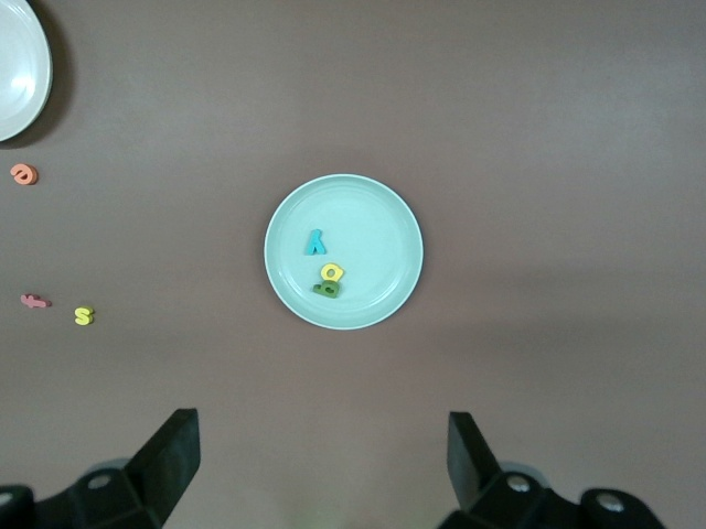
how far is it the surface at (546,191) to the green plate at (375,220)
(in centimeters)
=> The segment joining the surface at (546,191) and the green plate at (375,220) has a length of 22.1 centimeters.
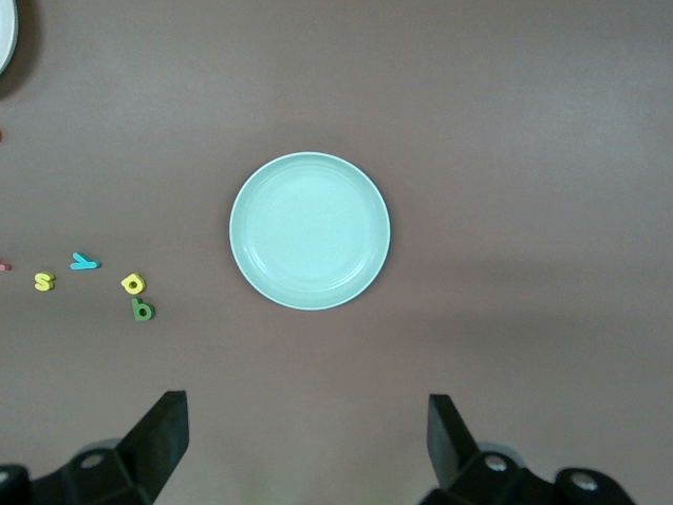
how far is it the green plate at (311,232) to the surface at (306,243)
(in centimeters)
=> The segment joining the green plate at (311,232) and the surface at (306,243) has a length of 1.5 centimeters.
